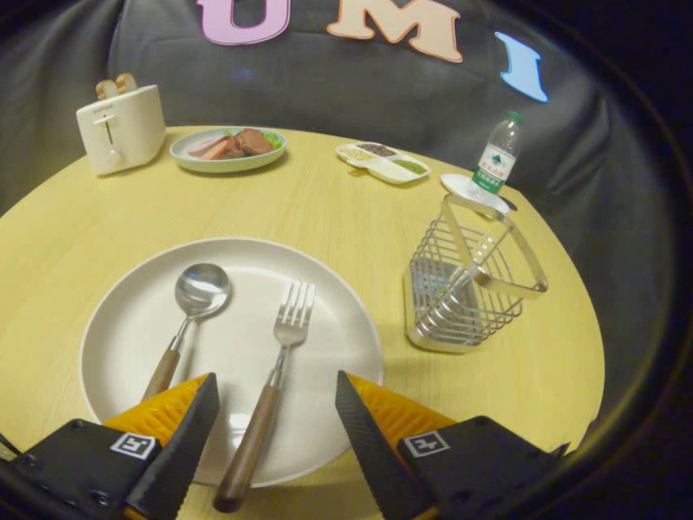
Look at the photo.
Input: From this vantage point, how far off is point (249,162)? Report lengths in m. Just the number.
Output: 0.354
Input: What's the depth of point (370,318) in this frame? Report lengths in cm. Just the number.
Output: 19.9
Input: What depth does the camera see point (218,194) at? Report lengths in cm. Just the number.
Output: 32.7
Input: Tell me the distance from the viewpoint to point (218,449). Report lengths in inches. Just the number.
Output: 4.5
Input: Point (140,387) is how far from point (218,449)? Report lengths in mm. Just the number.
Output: 76
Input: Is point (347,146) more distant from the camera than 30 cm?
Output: Yes
